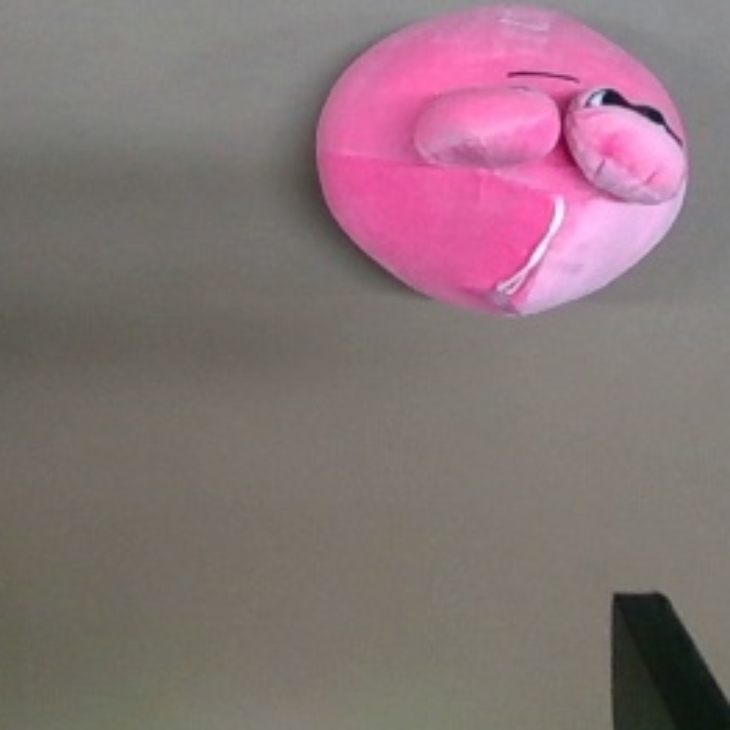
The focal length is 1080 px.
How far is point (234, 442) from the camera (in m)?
0.659
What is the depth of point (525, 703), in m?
0.693
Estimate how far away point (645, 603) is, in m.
0.154
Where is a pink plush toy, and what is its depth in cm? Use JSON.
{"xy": [501, 151], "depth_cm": 43.8}
